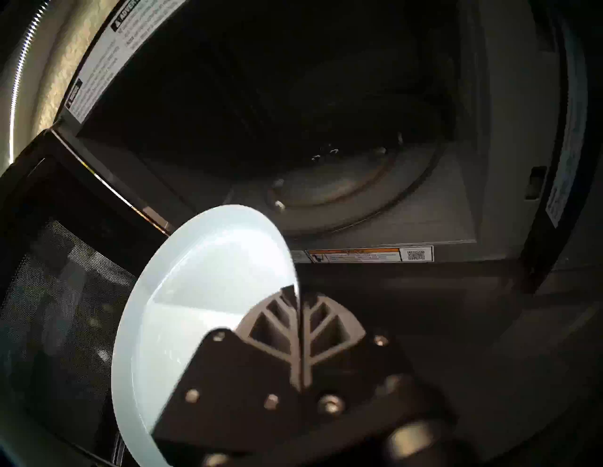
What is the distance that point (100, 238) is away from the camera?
23.1cm

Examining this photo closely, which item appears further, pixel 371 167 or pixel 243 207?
pixel 371 167

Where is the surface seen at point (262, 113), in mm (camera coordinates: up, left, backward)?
(253, 79, -492)

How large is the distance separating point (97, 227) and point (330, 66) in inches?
17.63

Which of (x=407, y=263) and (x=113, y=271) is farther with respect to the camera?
(x=113, y=271)

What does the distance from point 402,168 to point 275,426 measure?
0.27m

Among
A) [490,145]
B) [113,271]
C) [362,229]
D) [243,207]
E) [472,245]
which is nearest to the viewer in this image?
[490,145]

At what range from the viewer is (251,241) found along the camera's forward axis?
171mm

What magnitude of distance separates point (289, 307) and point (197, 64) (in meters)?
0.44

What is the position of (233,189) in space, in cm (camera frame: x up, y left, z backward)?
(6.9, 11.6, -40.4)

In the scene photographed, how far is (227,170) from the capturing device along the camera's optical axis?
0.41m

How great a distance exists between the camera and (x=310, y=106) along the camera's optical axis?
469mm

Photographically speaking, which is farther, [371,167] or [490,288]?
[371,167]

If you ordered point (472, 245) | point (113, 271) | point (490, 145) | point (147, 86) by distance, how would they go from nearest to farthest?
point (490, 145)
point (472, 245)
point (147, 86)
point (113, 271)

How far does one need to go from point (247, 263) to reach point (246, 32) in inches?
17.11

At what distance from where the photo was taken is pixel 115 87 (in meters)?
0.15

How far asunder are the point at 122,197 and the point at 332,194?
0.26 meters

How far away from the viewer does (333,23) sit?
1.099ft

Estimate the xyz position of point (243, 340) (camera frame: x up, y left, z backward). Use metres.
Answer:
(-0.038, 0.019, -0.074)

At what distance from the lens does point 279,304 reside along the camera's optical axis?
9.9cm

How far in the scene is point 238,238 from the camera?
0.18 m

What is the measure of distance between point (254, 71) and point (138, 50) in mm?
373

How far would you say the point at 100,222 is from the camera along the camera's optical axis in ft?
0.76
